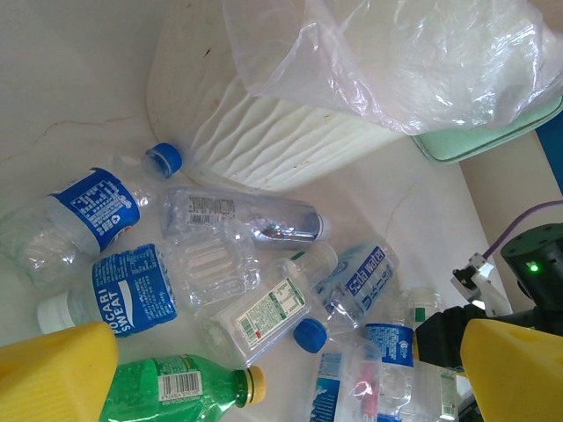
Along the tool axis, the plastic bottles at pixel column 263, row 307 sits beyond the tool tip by 165 millimeters.
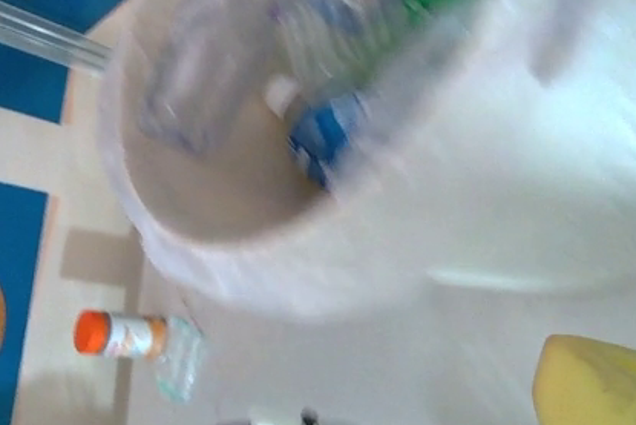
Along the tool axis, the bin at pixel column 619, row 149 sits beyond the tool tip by 159 millimeters.
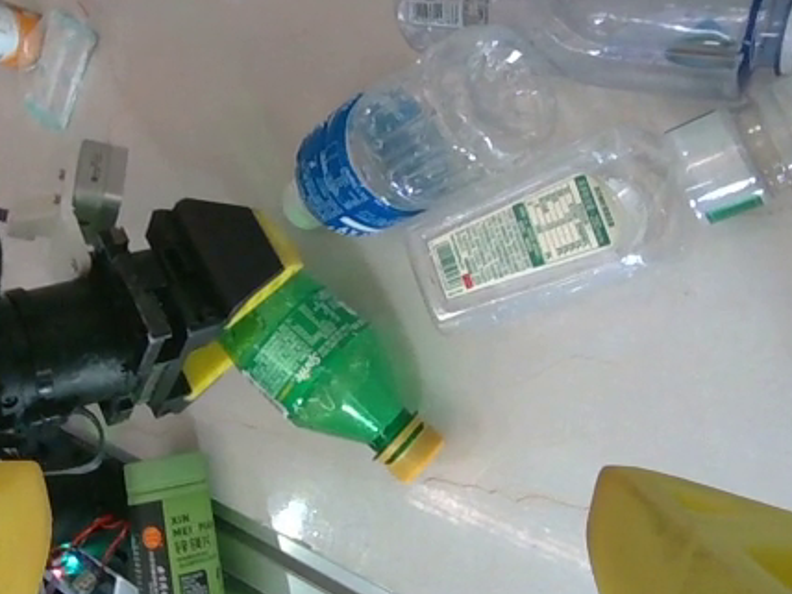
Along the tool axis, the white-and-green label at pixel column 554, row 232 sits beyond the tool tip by 185 millimeters.
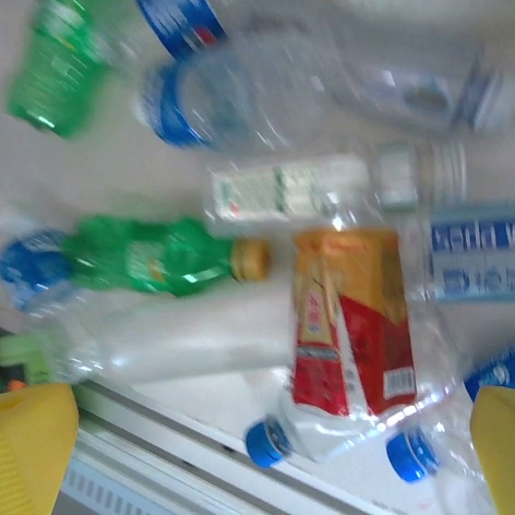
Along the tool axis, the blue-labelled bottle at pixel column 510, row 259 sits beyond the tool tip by 134 millimeters.
